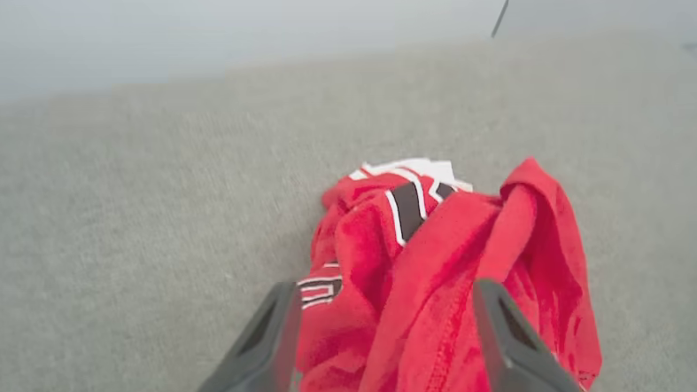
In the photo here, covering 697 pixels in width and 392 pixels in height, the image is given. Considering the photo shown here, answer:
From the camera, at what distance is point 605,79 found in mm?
457

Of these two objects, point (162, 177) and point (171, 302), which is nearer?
point (171, 302)

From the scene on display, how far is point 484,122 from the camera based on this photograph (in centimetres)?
37.8

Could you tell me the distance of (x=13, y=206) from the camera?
0.28 metres

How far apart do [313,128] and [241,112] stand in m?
0.06

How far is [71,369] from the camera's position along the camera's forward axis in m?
0.23

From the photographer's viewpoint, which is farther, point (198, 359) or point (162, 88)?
point (162, 88)

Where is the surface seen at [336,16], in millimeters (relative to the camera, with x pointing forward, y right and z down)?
(589, -14, -226)

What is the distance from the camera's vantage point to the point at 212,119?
349 mm

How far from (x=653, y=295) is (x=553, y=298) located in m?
0.15

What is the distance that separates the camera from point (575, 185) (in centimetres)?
34.4

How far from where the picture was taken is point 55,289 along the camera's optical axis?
0.819 feet

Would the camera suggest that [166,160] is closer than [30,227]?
No

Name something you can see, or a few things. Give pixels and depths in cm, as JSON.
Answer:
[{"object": "garment", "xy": [403, 339], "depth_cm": 15.2}]

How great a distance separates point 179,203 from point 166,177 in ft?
0.08

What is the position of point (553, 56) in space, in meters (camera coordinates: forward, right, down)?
(0.470, 0.221, -0.151)

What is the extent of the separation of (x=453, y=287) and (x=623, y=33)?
0.56 metres

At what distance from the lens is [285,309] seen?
0.305 ft
